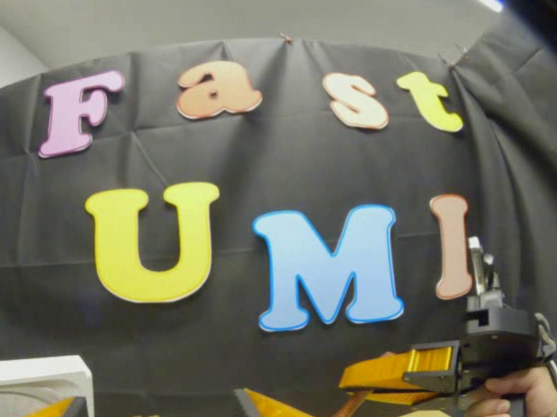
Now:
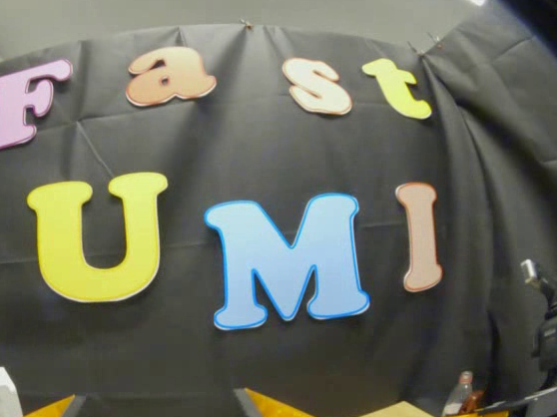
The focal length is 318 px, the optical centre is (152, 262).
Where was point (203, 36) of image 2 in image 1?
[246, 50]
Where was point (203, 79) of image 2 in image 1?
[249, 94]
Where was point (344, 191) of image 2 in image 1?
[382, 202]
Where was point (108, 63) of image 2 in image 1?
[157, 75]
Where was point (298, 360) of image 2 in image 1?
[337, 361]
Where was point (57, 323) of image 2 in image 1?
[106, 323]
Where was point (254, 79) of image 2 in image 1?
[296, 93]
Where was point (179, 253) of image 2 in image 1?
[228, 259]
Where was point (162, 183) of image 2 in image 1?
[213, 192]
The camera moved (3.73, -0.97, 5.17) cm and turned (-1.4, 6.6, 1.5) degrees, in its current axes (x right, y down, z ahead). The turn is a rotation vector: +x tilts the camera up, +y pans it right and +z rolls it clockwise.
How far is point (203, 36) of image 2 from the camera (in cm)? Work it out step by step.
In image 1: (246, 50)
Lens distortion: too large to triangulate
Depth ≈ 73.8 cm
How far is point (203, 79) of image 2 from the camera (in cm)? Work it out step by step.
In image 1: (249, 94)
Lens distortion: too large to triangulate
Depth ≈ 73.0 cm
